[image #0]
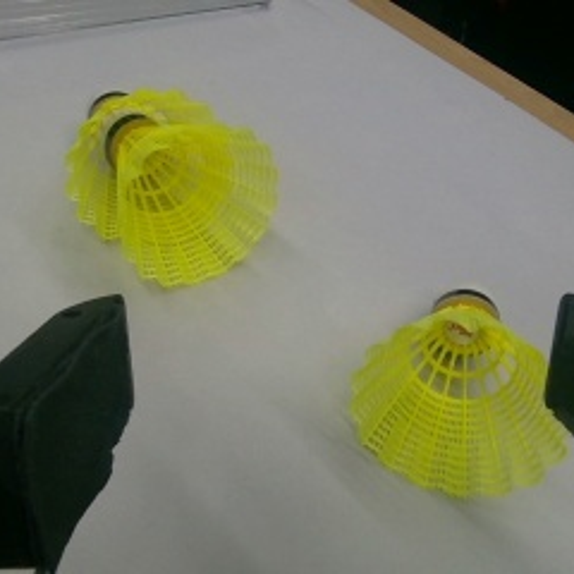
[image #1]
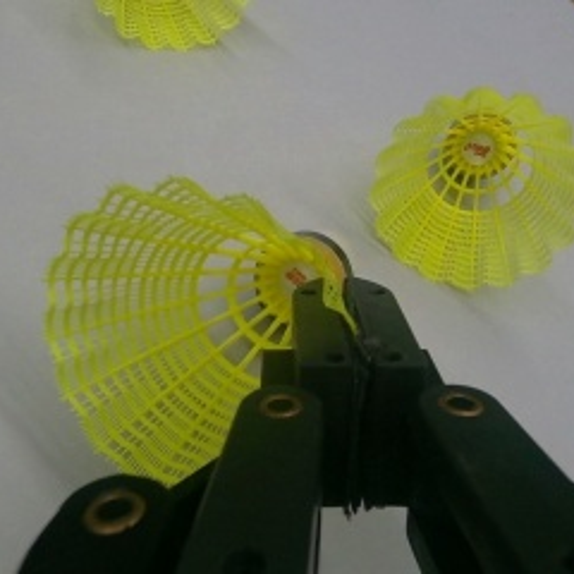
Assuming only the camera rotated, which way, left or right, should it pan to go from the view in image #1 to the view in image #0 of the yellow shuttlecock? right
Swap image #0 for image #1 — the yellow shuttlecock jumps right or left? right
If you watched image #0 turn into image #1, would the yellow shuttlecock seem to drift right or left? right
